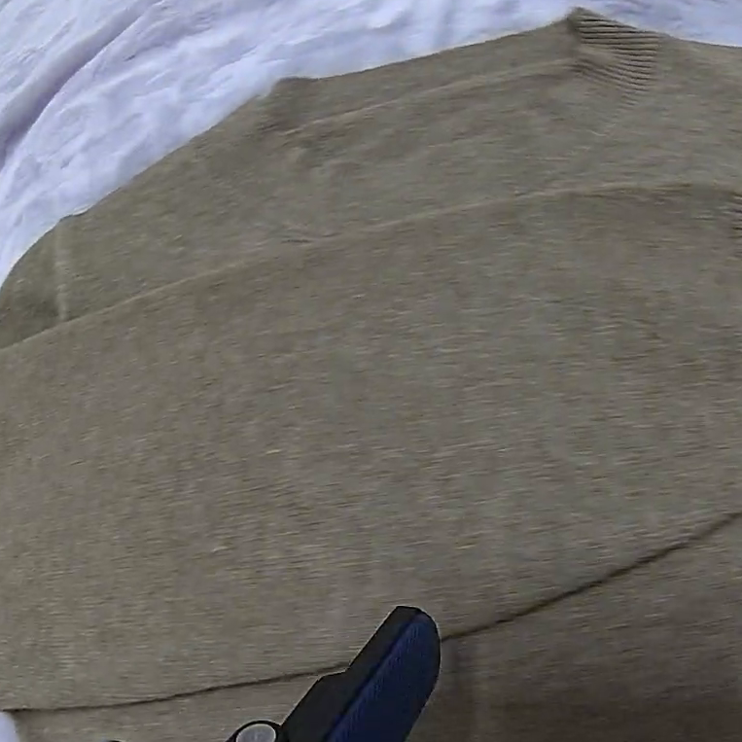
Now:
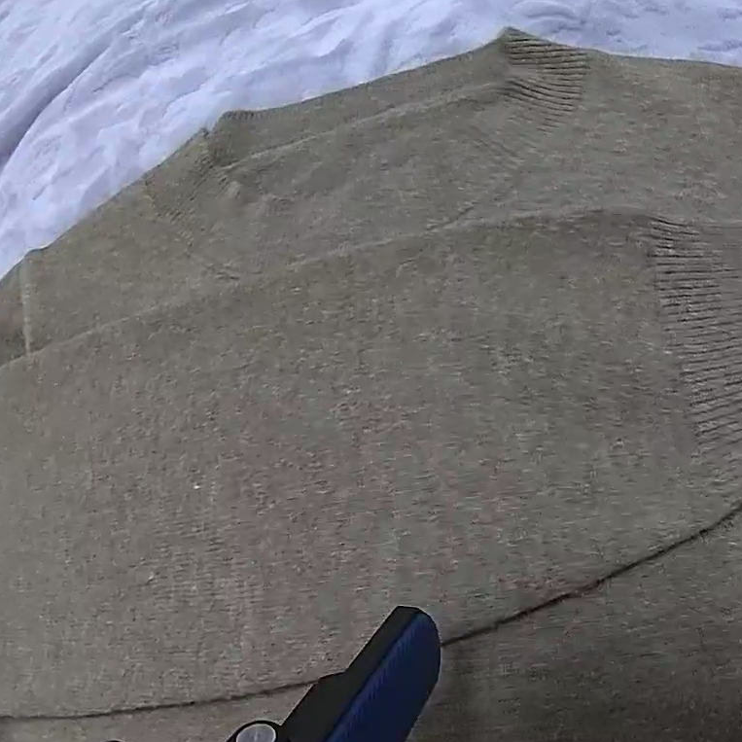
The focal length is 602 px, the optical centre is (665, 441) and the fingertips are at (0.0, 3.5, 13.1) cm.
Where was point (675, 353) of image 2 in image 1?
out of view
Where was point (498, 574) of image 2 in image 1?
[616, 525]
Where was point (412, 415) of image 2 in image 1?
[516, 374]
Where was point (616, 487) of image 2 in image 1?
[721, 442]
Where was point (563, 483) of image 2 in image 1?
[673, 438]
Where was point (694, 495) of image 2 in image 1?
out of view
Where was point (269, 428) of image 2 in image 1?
[356, 388]
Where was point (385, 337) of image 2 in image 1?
[481, 298]
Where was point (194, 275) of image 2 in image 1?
[256, 239]
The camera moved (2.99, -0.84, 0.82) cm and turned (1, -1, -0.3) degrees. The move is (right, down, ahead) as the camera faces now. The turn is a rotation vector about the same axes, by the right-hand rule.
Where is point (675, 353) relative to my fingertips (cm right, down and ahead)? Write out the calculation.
Match in image 1: out of view, so can't triangulate
Estimated depth ≈ 16.4 cm
Right of the camera = (x − centre x) × depth / focal length = (675 − 665) × 16.4 / 602 = 0.3 cm
Down from the camera = (y − centre y) × depth / focal length = (353 − 441) × 16.4 / 602 = -2.4 cm
Offset = (right, down, depth) − fingertips = (0.3, -2.4, 16.4) − (0.0, 3.5, 13.1) = (0.3, -5.9, 3.3) cm
Between the fingers? no
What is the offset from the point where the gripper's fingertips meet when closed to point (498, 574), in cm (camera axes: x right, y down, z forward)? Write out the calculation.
Match in image 1: (616, 525)
Lens distortion: small
With the camera's turn undone = (616, 525) rotated by (-1, 1, 0.3) degrees = (626, 535)
Disparity in x = 626 − 498 = 128 px
Pixels from centre = 626 − 665 = -39 px
Depth = (focal length × move right − pixels from centre × move ahead) / disparity = (602 × 2.99 − (-39) × 0.82) / 128 = (1799.98 − (-31.98)) / 128 = 1831.96 / 128 = 14.3 cm
Right of the camera ≈ -4.1 cm
Down from the camera ≈ 3.3 cm
Offset = (right, down, depth) − fingertips = (-4.1, 3.3, 14.3) − (0.0, 3.5, 13.1) = (-4.1, -0.2, 1.2) cm
Between the fingers? maybe
